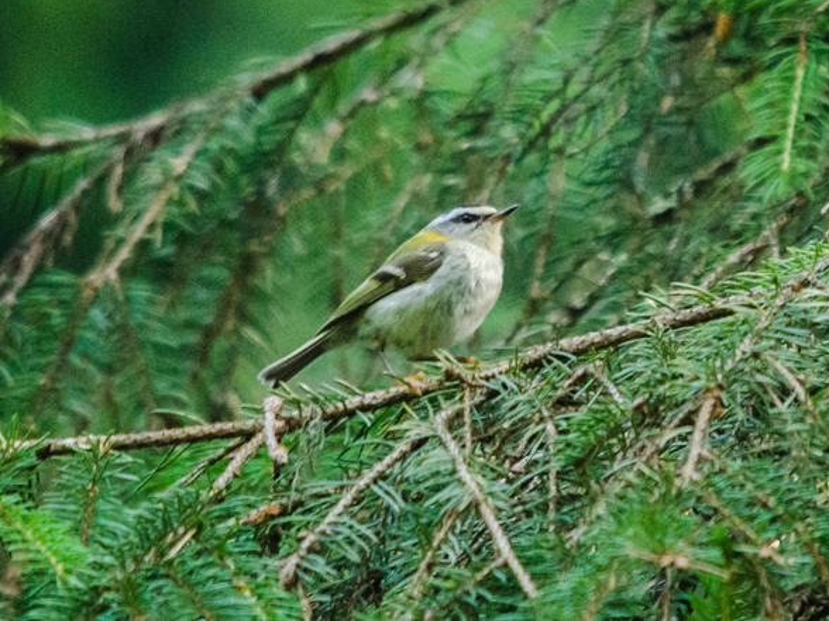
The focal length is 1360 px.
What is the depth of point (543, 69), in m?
0.365
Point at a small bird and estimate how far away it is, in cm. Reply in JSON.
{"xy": [416, 293], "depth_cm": 40.2}
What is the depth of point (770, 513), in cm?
21.8
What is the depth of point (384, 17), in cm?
38.7
